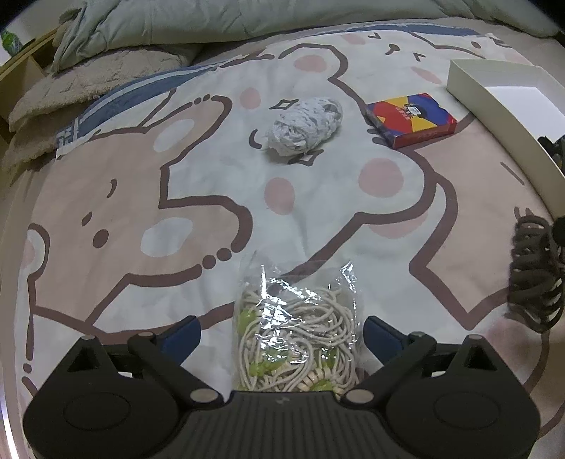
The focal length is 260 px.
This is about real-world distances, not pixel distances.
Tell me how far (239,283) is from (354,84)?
0.285 metres

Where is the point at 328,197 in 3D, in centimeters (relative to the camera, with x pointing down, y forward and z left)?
(-5.3, 22.2, -4.0)

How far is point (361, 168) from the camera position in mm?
228

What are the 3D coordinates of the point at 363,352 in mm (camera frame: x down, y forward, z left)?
(62, 160, -53)

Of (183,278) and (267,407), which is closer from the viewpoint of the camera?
(267,407)

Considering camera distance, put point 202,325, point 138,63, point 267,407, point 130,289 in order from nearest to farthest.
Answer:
point 267,407 < point 202,325 < point 130,289 < point 138,63

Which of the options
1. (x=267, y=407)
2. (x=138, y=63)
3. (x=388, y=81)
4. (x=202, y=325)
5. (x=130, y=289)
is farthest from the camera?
(x=138, y=63)

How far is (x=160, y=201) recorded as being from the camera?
263 millimetres

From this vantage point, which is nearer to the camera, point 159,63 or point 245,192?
point 245,192

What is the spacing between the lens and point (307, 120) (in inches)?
8.88

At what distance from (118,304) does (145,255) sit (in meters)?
0.055

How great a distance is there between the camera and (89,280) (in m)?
0.224

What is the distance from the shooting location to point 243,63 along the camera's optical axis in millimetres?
325

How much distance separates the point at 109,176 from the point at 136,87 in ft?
0.660

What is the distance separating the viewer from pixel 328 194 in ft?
0.734

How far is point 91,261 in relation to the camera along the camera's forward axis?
235 mm

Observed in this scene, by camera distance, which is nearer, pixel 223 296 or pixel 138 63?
pixel 223 296

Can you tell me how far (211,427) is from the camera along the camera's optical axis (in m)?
0.049

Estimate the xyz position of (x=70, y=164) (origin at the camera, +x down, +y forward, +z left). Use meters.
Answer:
(-0.158, 0.316, 0.357)

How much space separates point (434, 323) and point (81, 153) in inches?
20.72

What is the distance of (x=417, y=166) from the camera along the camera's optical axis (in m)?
0.217

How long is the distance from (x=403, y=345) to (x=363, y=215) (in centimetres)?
12.9

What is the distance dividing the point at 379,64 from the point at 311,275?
326 millimetres
